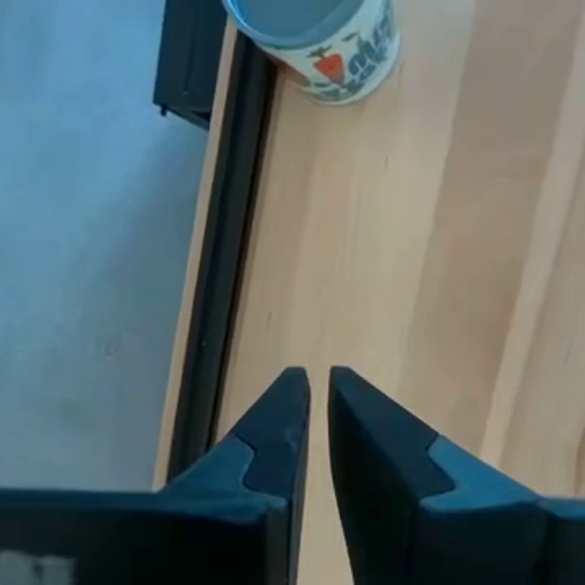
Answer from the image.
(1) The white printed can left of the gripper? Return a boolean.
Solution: False
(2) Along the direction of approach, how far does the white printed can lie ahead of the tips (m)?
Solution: 0.158
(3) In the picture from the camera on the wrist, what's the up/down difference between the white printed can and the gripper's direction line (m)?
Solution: 0.072 up
